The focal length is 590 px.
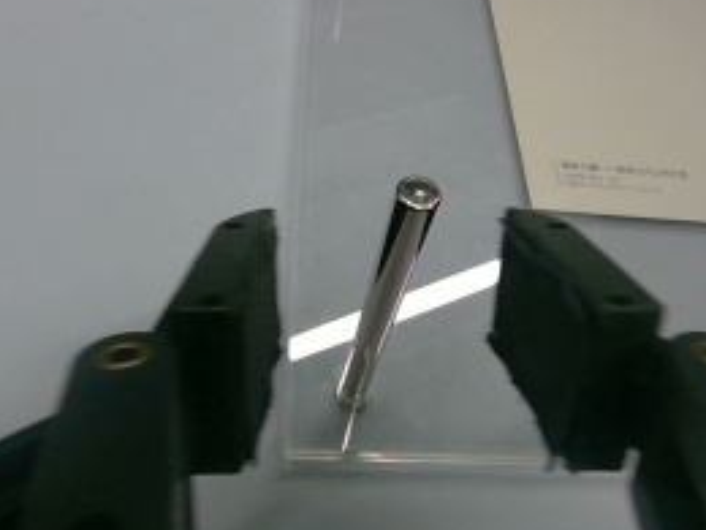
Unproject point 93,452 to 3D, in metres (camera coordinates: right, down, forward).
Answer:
(-0.027, 0.019, 0.060)

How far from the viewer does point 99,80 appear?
0.202m

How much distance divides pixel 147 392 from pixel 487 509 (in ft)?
0.343

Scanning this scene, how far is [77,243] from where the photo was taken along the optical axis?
16.6 cm

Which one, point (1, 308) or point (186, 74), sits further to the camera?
point (186, 74)

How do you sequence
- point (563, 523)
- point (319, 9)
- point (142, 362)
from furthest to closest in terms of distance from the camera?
point (319, 9), point (563, 523), point (142, 362)

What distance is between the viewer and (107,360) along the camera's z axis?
2.95 inches

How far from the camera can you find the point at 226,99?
206 mm

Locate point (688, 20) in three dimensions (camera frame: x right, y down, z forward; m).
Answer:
(0.155, -0.113, 0.273)

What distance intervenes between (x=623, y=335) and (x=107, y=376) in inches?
2.58

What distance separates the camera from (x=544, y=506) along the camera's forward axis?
0.478 feet

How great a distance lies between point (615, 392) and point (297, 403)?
91 mm

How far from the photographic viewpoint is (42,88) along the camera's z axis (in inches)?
7.75

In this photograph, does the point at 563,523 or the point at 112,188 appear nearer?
the point at 563,523

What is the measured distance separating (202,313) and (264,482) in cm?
7.8

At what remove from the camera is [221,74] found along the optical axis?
21.2 centimetres

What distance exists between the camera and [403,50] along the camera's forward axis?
0.237 metres

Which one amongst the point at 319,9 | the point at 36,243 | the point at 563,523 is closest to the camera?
the point at 563,523

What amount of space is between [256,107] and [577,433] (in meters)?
0.160

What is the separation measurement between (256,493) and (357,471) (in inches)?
0.99

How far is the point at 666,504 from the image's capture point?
7.0 cm

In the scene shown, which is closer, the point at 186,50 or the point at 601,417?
the point at 601,417

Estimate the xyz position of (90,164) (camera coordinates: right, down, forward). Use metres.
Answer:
(-0.081, -0.031, 0.182)
